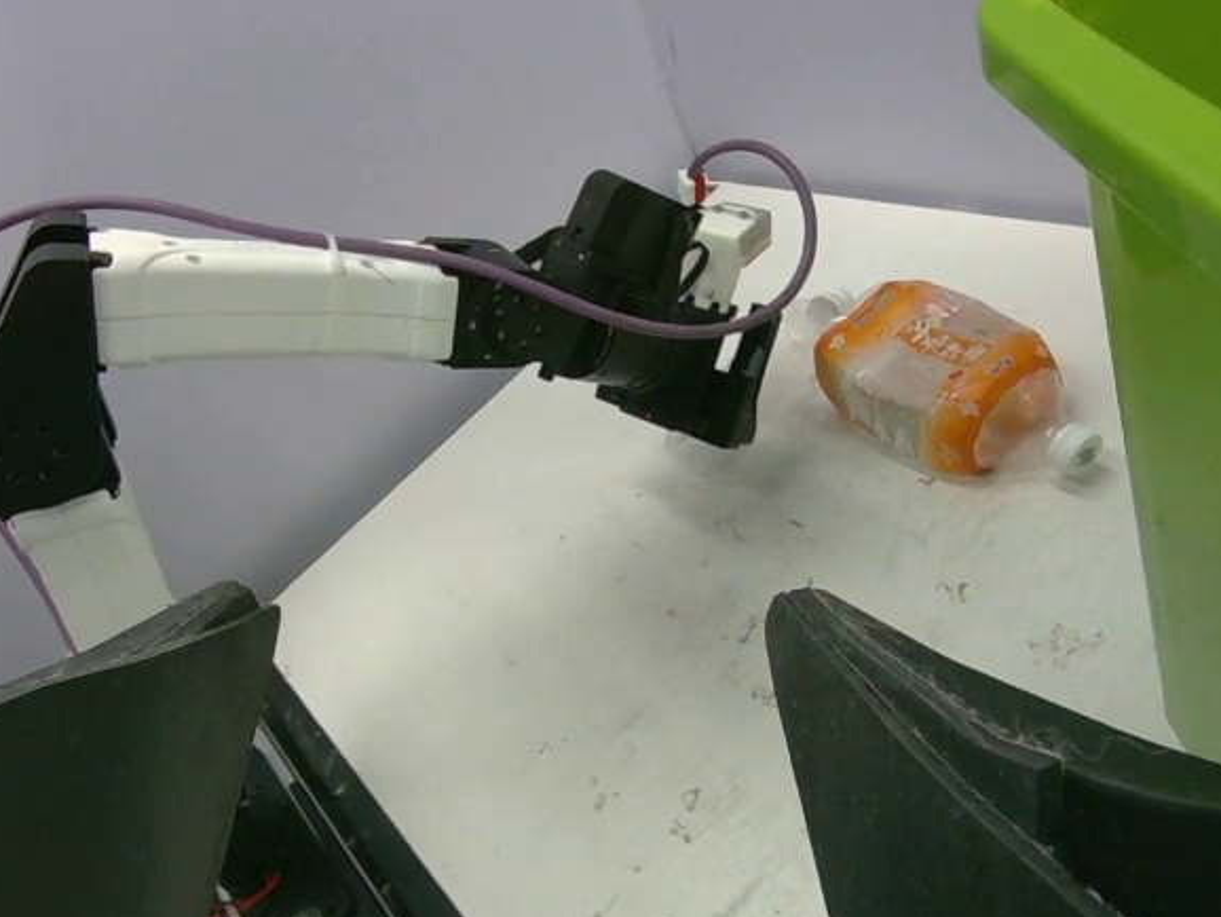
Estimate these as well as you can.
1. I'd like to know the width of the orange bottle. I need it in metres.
~0.115 m.
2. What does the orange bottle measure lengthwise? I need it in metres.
~0.194 m.
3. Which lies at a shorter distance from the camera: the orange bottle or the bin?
The bin.
